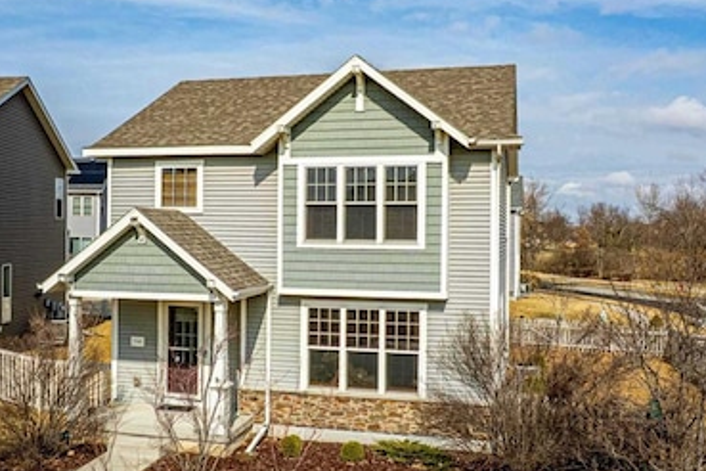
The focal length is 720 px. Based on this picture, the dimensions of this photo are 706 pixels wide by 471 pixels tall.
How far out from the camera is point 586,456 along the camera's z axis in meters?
12.4

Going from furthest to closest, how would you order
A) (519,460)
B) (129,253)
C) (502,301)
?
(502,301) → (129,253) → (519,460)

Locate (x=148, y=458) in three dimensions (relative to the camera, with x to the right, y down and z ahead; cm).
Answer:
(-365, 397, 1263)

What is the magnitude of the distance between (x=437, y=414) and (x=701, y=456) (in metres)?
5.42

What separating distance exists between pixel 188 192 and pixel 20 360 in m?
5.09

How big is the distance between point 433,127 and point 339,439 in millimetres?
6507

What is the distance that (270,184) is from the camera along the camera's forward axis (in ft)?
51.9

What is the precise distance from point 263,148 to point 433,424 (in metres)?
6.68

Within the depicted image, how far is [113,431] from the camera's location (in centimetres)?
1365

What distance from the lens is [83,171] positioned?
45.9 meters

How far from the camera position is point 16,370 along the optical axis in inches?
548

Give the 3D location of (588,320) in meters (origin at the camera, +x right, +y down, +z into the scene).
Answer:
(6.19, 2.25, 19.80)

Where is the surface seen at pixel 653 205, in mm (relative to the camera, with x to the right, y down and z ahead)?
(28849, -2907, 72578)

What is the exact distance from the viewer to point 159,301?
15.3 meters

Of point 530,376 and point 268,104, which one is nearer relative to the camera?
point 530,376

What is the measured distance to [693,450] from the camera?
31.5ft

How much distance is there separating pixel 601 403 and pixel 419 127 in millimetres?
6255

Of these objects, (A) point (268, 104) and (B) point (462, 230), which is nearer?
(B) point (462, 230)

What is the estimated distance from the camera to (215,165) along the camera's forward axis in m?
16.1

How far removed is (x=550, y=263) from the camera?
68.4 meters

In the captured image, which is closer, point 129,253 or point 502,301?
point 129,253

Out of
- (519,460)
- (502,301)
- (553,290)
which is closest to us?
(519,460)

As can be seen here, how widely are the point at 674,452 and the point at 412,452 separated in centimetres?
479
